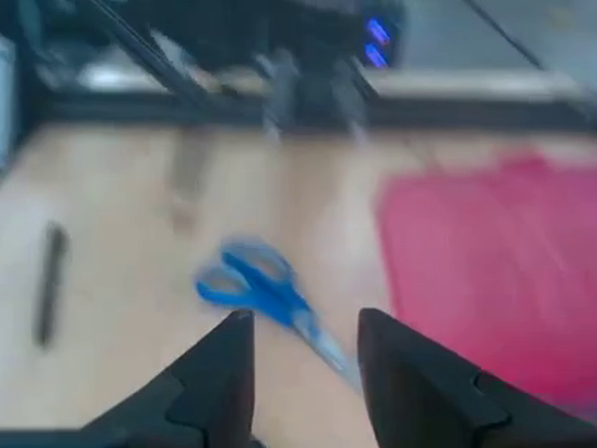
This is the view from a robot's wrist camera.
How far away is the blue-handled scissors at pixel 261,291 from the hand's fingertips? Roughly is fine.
10 inches
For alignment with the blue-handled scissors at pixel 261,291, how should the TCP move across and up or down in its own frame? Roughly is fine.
1 inch to the left / 4 inches down
